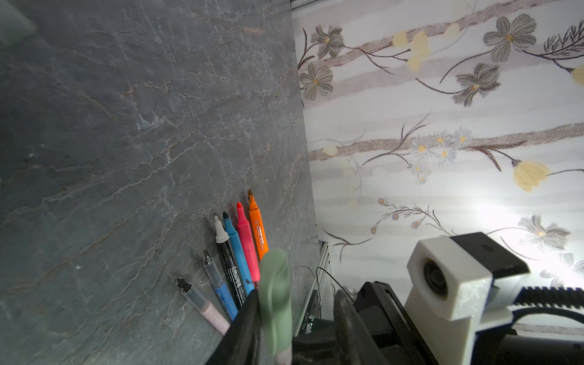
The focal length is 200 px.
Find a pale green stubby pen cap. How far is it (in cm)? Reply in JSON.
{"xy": [272, 300], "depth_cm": 8.2}
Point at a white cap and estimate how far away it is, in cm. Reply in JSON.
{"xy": [222, 237], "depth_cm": 21.8}
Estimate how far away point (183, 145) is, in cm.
19.0
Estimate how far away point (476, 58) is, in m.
0.508
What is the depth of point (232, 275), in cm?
22.9
